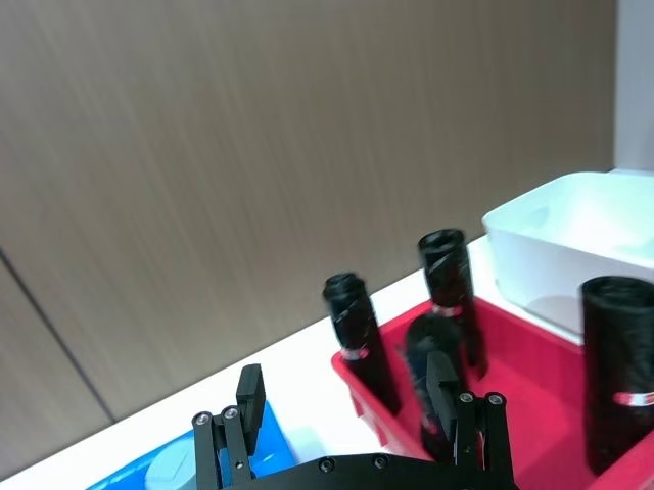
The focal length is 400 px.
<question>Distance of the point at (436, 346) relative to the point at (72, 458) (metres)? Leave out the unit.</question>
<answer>0.48</answer>
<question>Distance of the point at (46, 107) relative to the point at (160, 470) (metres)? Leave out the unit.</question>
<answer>0.37</answer>
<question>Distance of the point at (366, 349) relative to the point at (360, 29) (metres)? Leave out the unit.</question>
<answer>0.42</answer>
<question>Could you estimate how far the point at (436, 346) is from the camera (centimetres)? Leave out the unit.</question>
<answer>25</answer>
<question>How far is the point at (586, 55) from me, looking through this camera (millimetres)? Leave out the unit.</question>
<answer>728</answer>
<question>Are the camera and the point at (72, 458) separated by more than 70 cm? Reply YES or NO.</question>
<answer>NO</answer>
